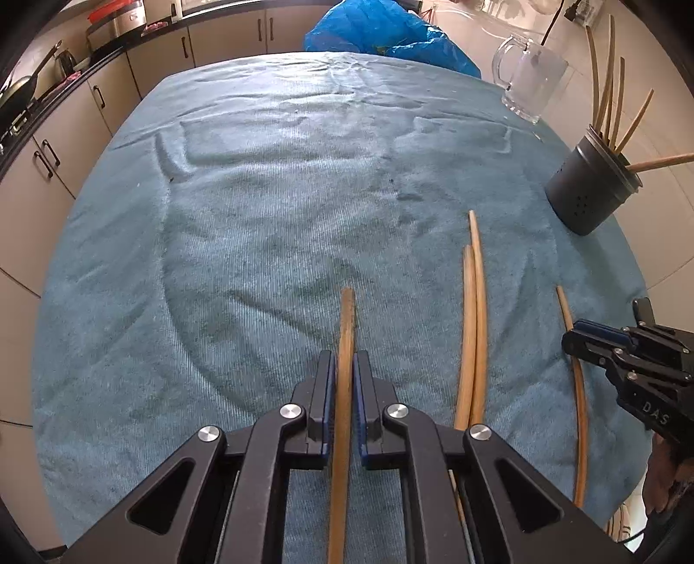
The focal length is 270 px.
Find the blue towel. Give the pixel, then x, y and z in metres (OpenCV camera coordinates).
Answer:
(260, 217), at (-0.052, -0.046, 0.158)

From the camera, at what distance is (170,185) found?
0.163 meters

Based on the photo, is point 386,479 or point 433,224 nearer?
point 386,479

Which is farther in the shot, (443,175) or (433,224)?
(443,175)

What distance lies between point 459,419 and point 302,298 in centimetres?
10.6

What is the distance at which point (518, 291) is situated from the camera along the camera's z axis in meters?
0.157

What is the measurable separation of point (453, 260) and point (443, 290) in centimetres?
2.4

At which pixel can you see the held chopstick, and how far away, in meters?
(345, 330), 0.133 meters

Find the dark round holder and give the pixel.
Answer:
(586,191)

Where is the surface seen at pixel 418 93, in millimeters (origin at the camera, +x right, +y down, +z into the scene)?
(96, -253, 264)

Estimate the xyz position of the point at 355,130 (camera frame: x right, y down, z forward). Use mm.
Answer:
(9, -143, 207)

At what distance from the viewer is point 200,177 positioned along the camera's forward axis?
6.63 inches

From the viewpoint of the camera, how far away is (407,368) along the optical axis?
5.12 inches

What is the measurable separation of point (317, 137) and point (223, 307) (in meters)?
0.158

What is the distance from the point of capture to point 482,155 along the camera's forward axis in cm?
21.9

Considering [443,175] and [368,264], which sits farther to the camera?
[443,175]

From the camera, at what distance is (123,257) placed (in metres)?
0.135

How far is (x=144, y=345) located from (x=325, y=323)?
0.105m

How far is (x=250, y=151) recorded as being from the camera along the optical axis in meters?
0.184

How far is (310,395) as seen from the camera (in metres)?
0.089
